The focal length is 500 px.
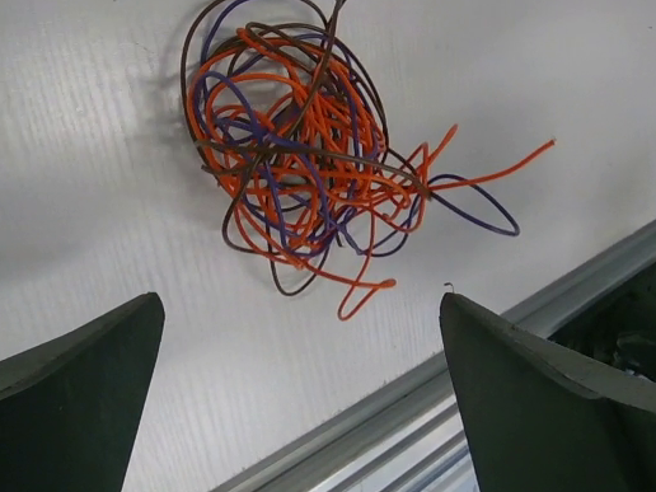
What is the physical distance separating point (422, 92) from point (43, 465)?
0.817 feet

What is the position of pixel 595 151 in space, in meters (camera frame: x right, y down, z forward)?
(0.213, -0.075, 0.405)

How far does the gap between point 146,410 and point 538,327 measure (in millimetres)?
321

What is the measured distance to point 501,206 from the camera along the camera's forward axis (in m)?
0.343

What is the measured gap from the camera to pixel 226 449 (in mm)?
249

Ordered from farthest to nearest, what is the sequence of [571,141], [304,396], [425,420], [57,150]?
[571,141] > [425,420] > [304,396] > [57,150]

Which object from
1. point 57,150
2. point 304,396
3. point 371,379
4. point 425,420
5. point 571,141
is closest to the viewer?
point 57,150

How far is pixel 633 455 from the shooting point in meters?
0.064

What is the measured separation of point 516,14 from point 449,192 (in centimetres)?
11.6

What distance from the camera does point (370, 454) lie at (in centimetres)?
32.2

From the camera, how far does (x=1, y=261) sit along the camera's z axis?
16.9 centimetres

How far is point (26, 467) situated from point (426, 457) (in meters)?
0.330

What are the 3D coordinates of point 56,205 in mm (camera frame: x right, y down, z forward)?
(-98, -15, 176)

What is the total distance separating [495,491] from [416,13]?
0.230m

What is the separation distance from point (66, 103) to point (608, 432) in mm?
182

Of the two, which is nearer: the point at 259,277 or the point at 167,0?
the point at 167,0

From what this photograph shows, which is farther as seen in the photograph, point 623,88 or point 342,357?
point 623,88

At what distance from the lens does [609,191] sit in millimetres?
437

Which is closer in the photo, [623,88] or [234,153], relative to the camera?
[234,153]

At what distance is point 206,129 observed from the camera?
0.196 meters

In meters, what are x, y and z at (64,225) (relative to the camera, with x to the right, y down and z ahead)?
(-0.097, -0.007, 0.179)

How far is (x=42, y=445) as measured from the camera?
0.264 ft

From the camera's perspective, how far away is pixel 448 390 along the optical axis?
0.360 metres
